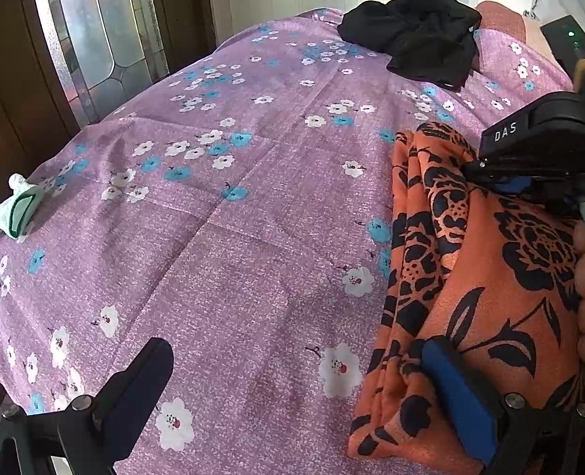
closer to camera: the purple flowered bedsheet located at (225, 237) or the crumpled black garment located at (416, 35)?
purple flowered bedsheet
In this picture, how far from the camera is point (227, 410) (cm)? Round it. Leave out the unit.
12
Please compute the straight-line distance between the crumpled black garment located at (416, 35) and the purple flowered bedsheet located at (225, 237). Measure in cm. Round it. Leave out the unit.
48
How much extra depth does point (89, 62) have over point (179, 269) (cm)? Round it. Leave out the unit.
37
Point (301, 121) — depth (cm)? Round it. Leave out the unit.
29
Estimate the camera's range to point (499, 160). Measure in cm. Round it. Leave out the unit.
15
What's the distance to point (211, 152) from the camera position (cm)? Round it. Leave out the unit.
25
